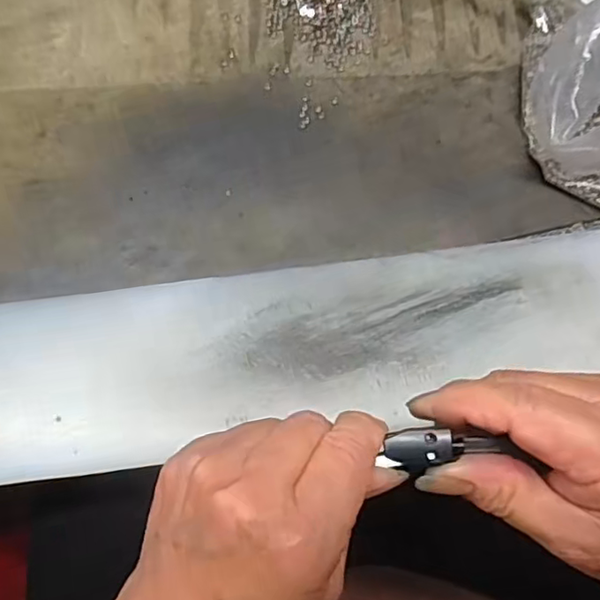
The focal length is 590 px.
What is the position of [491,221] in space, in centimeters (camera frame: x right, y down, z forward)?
(10.8, -4.4, 36.3)

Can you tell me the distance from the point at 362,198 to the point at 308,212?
3.4 centimetres

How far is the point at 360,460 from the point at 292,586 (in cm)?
4.6

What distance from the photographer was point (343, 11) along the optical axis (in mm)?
386

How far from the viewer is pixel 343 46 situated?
38.2 centimetres

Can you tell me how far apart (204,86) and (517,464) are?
27.1 cm

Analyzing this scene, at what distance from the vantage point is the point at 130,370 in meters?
0.296

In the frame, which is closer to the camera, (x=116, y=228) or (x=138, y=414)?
(x=138, y=414)

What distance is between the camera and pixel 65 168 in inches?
13.05

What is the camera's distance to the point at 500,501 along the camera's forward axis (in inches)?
8.34

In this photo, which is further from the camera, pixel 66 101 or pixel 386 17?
pixel 386 17

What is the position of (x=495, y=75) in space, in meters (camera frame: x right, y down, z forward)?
(0.117, -0.135, 0.391)

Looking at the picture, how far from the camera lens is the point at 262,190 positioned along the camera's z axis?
0.346 metres

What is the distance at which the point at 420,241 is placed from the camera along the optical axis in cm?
35.1

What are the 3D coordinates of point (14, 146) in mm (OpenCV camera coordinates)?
(-164, -88, 331)

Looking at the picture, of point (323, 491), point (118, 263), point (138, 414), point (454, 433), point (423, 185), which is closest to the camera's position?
point (323, 491)

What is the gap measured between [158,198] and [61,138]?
0.067 m

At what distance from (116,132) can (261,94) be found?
0.089 meters

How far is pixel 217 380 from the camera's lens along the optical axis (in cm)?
30.2

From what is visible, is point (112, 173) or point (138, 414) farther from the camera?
point (112, 173)

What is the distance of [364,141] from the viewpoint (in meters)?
0.368

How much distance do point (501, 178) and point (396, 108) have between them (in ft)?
0.245

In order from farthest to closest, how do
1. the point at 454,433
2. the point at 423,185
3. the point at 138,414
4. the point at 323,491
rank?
1. the point at 423,185
2. the point at 138,414
3. the point at 454,433
4. the point at 323,491
